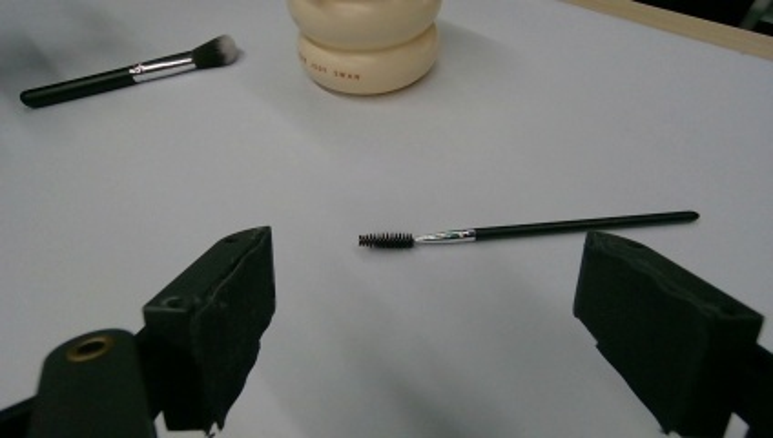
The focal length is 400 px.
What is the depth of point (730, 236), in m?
0.189
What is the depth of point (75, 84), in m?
0.296
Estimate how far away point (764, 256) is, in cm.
18.1
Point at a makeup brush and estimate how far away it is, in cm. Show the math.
Location: (216, 53)
Endpoints: (28, 105), (235, 47)
Span in the image = sqrt((235 - 28)^2 + (105 - 47)^2) = 215 px
Real span ≈ 15.5 cm
Distance from the camera = focal length * real span / span in the image = 400 * 15.5 / 215 = 28.8 cm
